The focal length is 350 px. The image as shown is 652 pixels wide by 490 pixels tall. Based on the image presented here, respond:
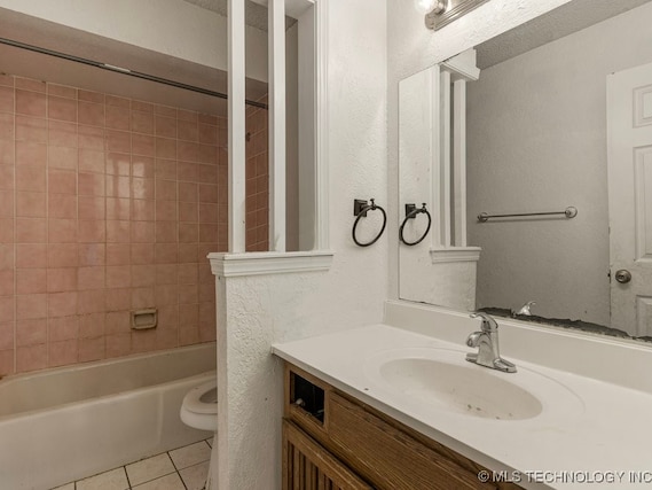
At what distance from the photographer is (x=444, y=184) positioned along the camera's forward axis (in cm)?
132

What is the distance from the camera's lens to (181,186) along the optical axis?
2.56 m

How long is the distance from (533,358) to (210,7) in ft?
7.05

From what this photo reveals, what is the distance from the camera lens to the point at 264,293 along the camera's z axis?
1176 mm

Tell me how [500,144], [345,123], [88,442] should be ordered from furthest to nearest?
[88,442], [345,123], [500,144]

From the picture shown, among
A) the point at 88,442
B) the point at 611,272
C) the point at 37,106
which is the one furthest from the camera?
the point at 37,106

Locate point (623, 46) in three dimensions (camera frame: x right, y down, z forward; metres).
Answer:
(0.76, -0.51, 0.91)

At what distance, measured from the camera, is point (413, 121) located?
4.58 ft

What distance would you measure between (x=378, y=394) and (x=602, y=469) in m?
0.41

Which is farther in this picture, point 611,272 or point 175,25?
point 175,25

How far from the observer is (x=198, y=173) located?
2.63 meters

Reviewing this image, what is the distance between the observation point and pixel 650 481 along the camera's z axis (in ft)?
1.76

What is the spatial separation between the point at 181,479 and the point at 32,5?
223cm

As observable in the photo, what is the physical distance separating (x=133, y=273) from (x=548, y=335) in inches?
94.8

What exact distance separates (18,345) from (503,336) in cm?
258

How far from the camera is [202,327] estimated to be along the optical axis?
264 centimetres

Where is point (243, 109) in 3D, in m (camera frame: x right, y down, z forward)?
(-0.28, -0.46, 1.19)

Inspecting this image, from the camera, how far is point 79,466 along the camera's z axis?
67.3 inches

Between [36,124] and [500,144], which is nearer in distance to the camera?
[500,144]

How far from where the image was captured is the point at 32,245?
2.09 meters

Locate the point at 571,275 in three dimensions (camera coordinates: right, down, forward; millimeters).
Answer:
(702, 89, 1014)

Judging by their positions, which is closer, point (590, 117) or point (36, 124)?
point (590, 117)

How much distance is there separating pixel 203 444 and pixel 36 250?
1.54 meters
